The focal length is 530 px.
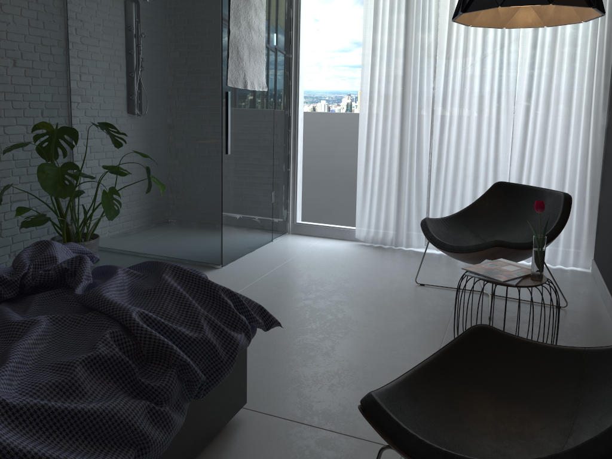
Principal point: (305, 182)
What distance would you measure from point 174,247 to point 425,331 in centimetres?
203

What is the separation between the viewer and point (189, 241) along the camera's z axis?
3924mm

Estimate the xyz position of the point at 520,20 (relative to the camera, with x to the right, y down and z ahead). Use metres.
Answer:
(1.02, -0.77, 2.51)

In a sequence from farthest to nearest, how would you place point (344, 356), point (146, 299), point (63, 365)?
point (344, 356) → point (146, 299) → point (63, 365)

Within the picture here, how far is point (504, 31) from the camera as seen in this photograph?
12.9ft

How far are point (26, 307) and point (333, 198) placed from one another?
3.33 m

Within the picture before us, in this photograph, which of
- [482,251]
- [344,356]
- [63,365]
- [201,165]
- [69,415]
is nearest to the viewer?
[69,415]

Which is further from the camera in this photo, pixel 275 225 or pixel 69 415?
pixel 275 225

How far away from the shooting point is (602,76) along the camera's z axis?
3.77 m

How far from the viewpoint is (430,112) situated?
4254 millimetres

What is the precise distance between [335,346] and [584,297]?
1.82 m

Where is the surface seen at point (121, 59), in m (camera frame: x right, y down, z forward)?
(-1.39, -0.92, 3.96)

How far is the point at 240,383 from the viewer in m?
1.98

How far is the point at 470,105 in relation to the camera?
4.12 metres

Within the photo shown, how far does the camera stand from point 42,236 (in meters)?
4.05

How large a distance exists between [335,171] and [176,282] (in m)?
3.17

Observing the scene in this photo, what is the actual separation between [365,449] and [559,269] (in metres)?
2.77

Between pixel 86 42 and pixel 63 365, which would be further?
pixel 86 42

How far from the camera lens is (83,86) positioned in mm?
4125

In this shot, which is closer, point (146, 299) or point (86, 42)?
point (146, 299)

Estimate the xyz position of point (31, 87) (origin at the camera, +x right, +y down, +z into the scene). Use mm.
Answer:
(-2010, -696, 3872)

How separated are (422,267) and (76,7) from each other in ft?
10.8

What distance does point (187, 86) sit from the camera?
377 centimetres
